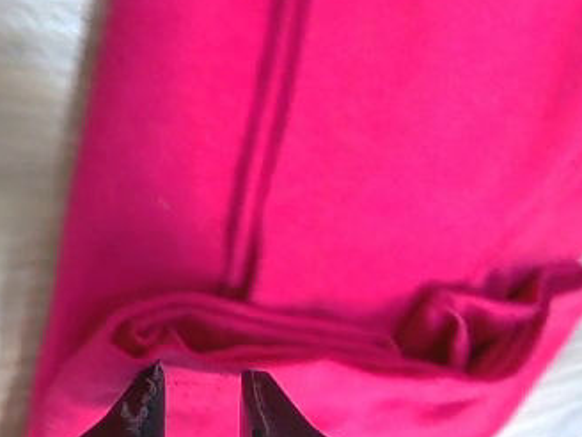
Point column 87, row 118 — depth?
12.1 centimetres
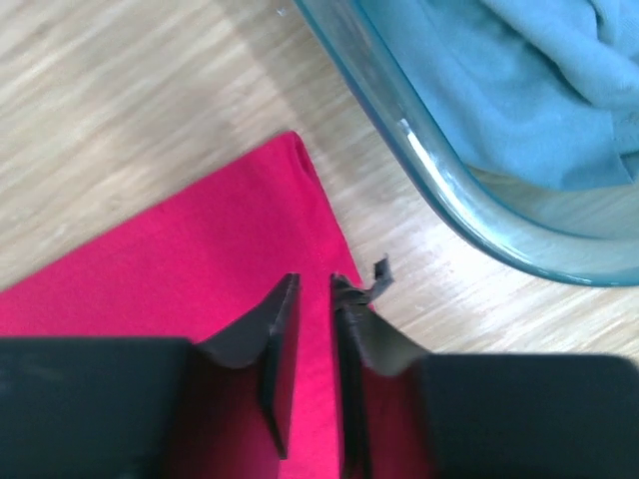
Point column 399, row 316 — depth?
21.2 centimetres
